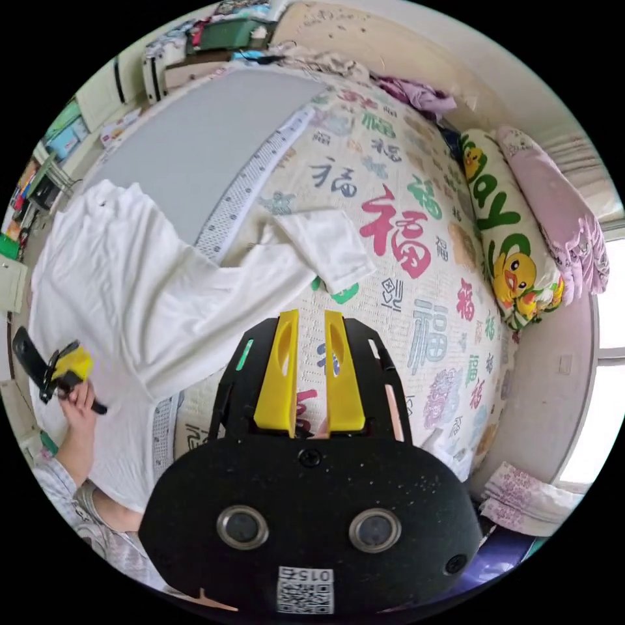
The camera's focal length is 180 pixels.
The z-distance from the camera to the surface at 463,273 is 47.0 centimetres.
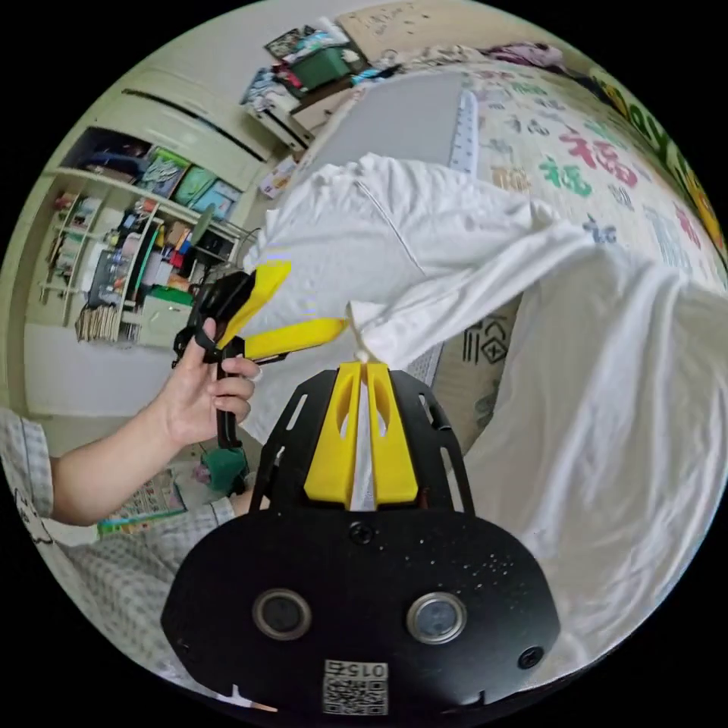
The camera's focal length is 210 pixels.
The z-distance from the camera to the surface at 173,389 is 17.5 centimetres.
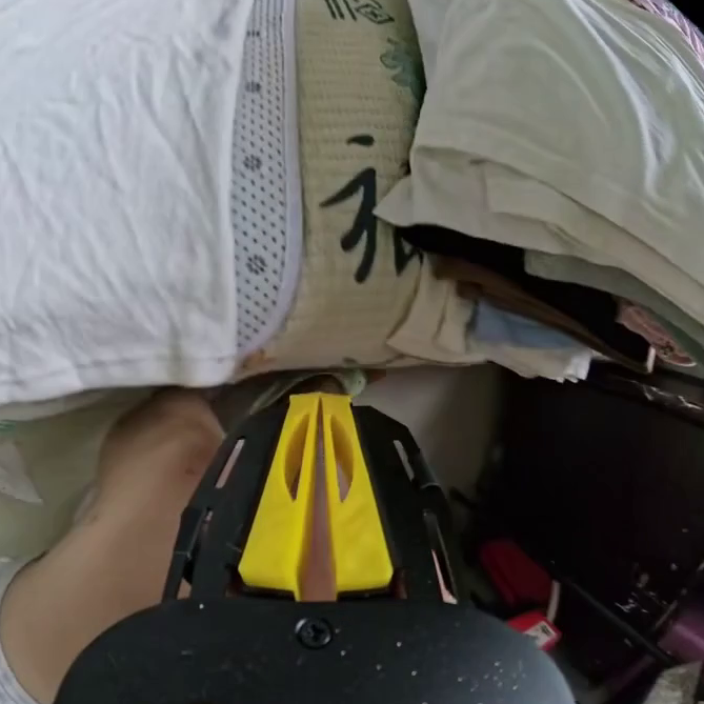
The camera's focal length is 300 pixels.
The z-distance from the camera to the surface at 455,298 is 23.1 centimetres.
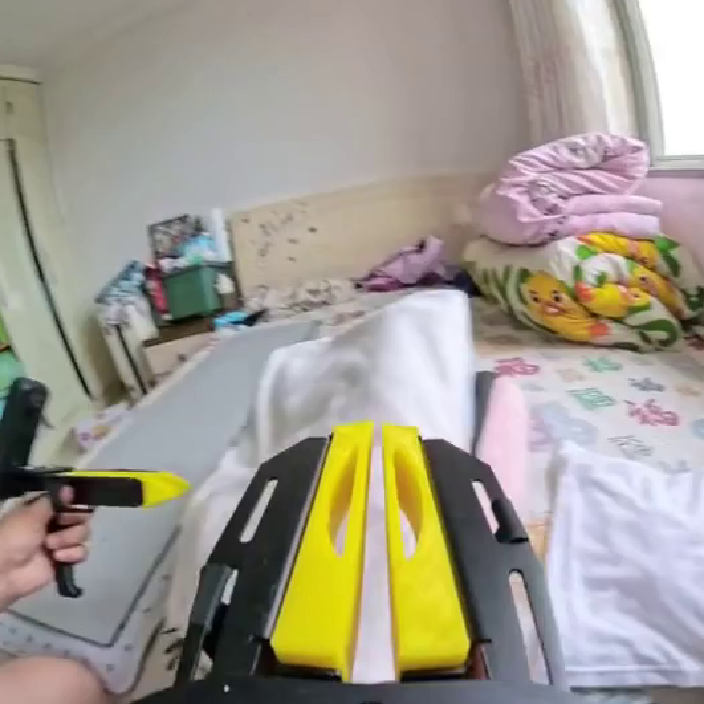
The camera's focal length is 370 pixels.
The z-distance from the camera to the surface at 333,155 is 230.4 centimetres.
